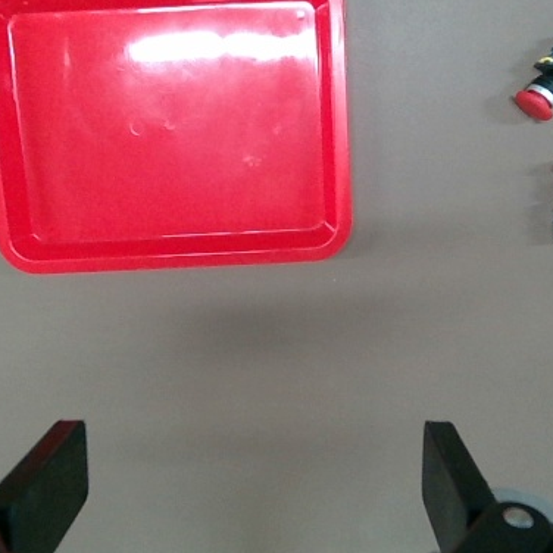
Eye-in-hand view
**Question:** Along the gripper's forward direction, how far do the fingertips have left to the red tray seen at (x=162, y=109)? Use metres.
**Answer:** Still 0.381m.

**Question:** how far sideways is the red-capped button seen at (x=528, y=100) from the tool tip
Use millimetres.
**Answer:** 222mm to the right, roughly.

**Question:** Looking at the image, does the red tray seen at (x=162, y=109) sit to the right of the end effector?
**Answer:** No.

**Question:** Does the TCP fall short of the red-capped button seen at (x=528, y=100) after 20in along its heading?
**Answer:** No.

